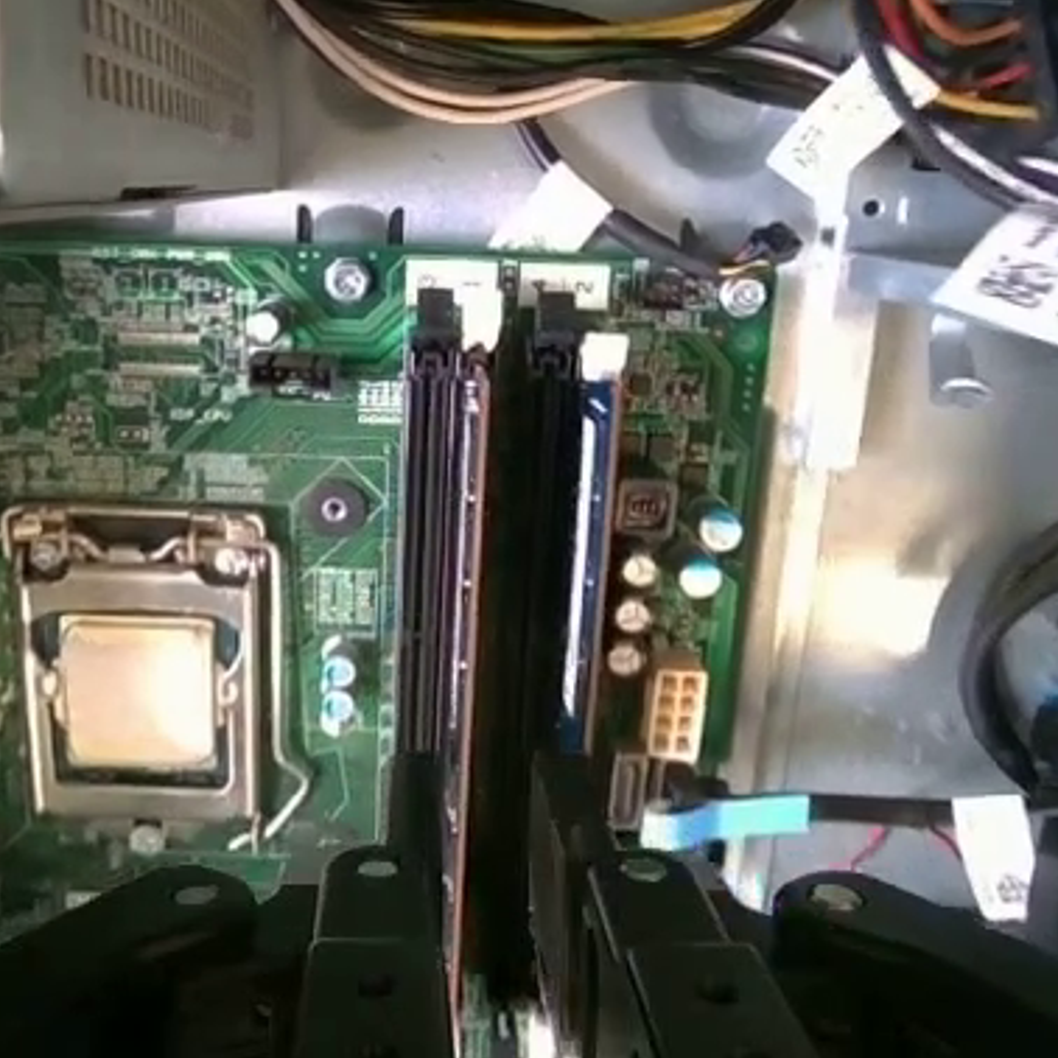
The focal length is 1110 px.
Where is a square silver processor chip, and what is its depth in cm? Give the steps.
Pixel: (138, 675)
Endpoints: (57, 692), (214, 692)
Apparent size = 214 - 57 = 157 px
Actual size ≈ 3.1 cm
Distance = focal length × actual size / apparent size = 1110 × 3.1 / 157 = 21.9 cm
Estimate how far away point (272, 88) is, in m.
0.19
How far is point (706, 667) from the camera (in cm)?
22.4
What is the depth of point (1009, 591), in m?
0.23
